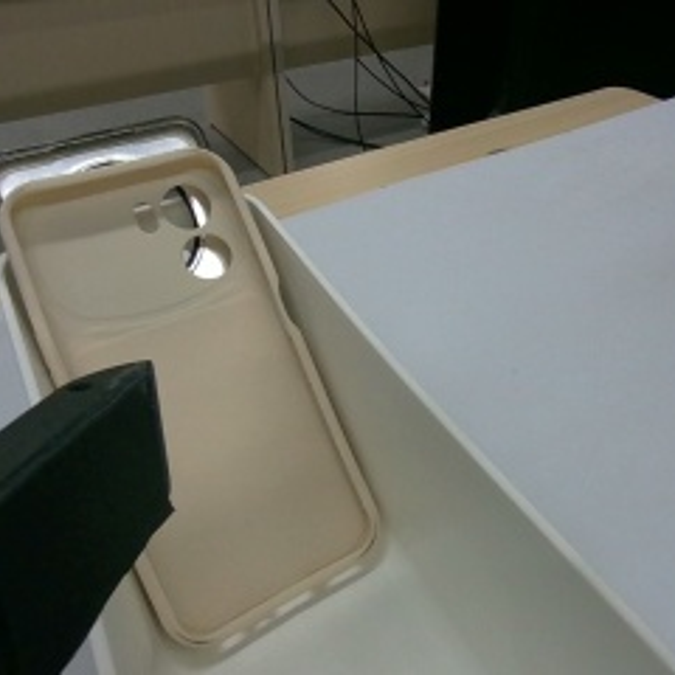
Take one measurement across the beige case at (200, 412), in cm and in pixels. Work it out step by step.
Real span ≈ 17.3 cm
Edges: (97, 170), (286, 612)
Apparent span = √((286 − 97)² + (612 − 170)²) = 481 px
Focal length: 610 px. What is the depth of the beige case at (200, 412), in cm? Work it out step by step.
Depth = focal length × real span / apparent span = 610 × 17.3 / 481 = 21.9 cm
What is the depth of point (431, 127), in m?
1.667
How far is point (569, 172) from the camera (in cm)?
48.9
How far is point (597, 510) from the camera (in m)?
0.257
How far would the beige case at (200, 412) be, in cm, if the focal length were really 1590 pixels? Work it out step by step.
Depth = focal length × real span / apparent span = 1590 × 17.3 / 481 = 57.2 cm
